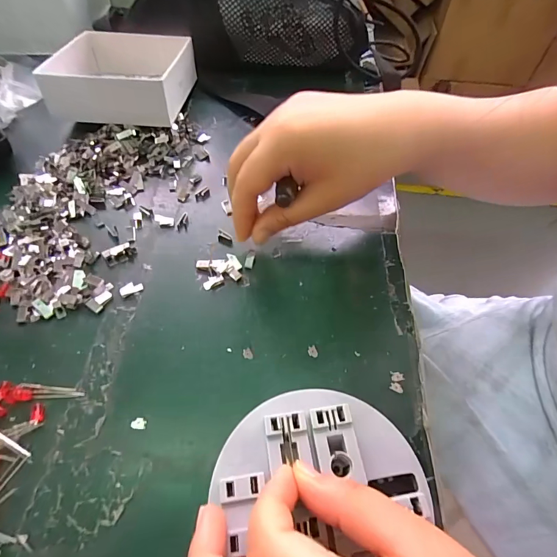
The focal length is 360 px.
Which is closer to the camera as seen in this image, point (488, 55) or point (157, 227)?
point (157, 227)

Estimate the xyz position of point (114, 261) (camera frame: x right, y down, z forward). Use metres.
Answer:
(-0.118, -0.012, 0.260)

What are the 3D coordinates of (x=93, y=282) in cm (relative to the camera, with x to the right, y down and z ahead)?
(-12.7, 0.3, 24.8)

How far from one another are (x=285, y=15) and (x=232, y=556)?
453 mm

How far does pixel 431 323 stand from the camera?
36.9cm

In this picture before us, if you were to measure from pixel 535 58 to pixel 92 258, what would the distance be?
5.594 ft

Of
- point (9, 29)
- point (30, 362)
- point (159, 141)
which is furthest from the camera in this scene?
point (9, 29)

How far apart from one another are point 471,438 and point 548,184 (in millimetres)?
213

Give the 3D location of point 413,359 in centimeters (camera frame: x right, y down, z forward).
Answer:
(8.5, 5.1, 22.8)

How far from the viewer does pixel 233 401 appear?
0.689 ft

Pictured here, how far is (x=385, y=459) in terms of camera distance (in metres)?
0.183

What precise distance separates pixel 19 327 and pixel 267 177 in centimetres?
18.1

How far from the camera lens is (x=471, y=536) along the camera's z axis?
23.6 cm

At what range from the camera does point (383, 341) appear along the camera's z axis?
0.233m

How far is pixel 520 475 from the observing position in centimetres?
23.5

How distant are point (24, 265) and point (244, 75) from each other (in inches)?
12.24

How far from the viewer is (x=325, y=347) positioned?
0.755 feet

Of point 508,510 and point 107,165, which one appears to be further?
point 107,165

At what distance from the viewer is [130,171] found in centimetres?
30.9

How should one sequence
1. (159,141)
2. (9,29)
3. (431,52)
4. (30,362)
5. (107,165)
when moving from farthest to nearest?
(431,52)
(9,29)
(159,141)
(107,165)
(30,362)

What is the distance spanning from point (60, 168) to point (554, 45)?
62.53 inches

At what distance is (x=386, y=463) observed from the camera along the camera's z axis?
181 mm

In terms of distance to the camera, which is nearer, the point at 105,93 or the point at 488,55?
the point at 105,93
